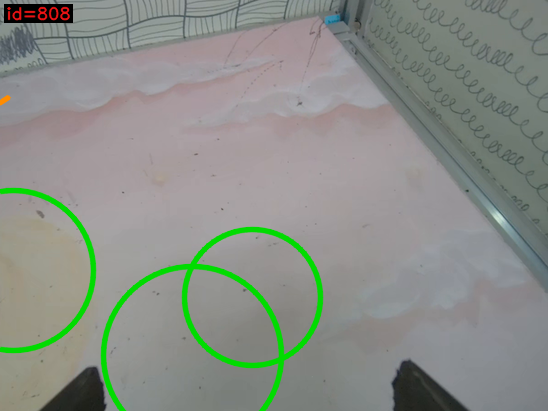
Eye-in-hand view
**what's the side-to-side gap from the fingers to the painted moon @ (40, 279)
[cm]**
13.6 cm to the left

